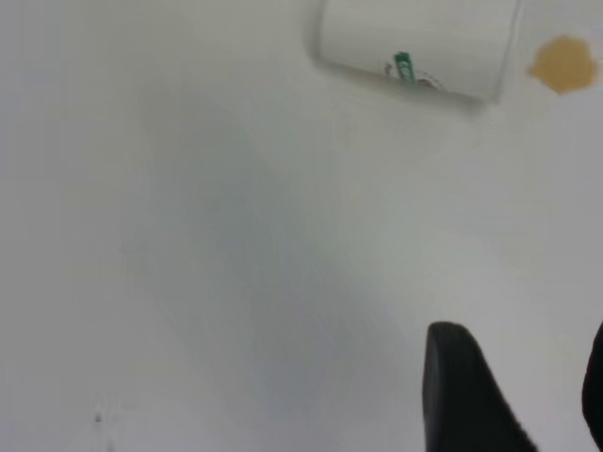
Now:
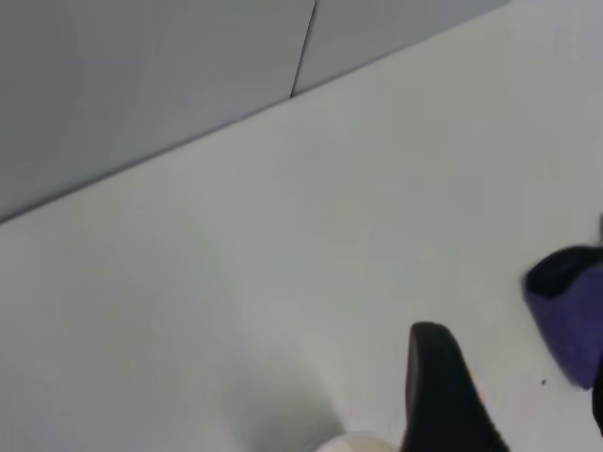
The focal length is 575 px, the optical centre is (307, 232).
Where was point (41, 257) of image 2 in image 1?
out of view
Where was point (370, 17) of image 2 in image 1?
out of view
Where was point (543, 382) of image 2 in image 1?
out of view
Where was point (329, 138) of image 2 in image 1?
out of view
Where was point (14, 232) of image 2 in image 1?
out of view
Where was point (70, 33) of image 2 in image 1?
out of view
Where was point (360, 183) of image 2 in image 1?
out of view
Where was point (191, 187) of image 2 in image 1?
out of view
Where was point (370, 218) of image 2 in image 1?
out of view
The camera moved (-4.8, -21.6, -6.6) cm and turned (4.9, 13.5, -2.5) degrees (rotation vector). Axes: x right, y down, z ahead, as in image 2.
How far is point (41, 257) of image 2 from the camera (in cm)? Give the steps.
Match in image 1: out of view, so can't triangulate
Estimated depth: about 46.6 cm
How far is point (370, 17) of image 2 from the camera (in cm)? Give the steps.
Match in image 1: out of view, so can't triangulate
Estimated depth: about 45.6 cm
